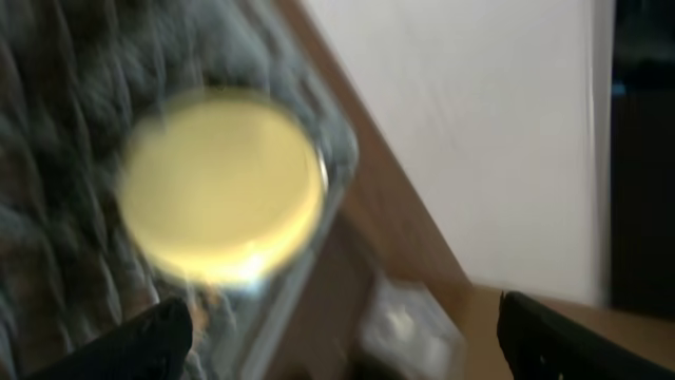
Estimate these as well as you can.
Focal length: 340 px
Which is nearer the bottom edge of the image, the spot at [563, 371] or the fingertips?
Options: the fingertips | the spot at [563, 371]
the spot at [563, 371]

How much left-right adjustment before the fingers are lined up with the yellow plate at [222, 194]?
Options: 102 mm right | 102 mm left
102 mm left

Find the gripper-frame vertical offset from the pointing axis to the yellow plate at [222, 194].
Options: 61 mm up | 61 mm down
61 mm down

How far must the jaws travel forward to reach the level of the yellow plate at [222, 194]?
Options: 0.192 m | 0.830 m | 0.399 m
0.192 m

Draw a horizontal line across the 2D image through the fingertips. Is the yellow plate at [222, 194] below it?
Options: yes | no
no

